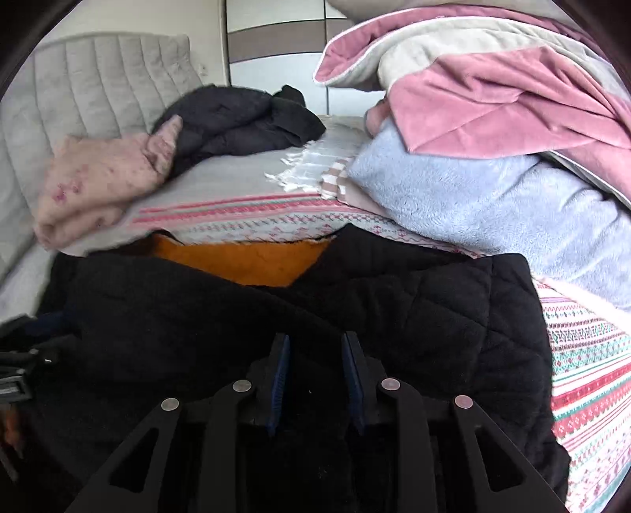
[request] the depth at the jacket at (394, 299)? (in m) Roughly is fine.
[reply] around 0.15m
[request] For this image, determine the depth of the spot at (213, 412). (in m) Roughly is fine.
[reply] around 0.06m
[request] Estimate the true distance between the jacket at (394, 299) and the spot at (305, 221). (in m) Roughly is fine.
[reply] around 0.15m
